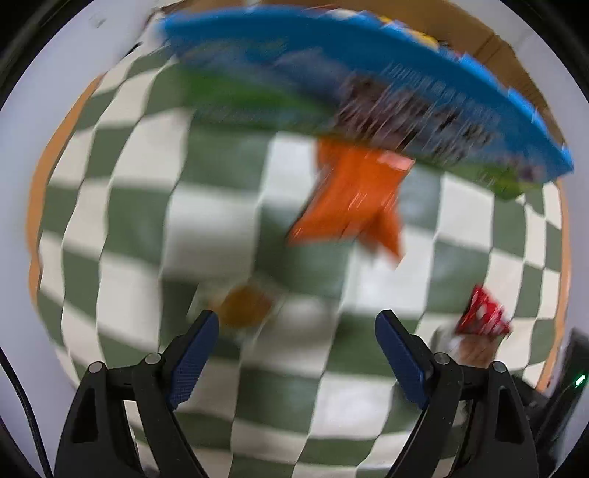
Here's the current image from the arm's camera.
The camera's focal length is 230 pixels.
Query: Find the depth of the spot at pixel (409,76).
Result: Roughly 0.088 m
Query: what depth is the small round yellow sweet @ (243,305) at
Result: Roughly 0.186 m
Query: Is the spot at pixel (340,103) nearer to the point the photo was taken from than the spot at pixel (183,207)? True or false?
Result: True
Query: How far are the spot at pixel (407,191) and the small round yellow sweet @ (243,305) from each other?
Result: Roughly 0.177 m
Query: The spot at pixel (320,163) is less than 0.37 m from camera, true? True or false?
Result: True
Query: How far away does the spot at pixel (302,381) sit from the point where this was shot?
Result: Roughly 0.196 m
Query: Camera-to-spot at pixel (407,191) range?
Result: Roughly 0.183 m
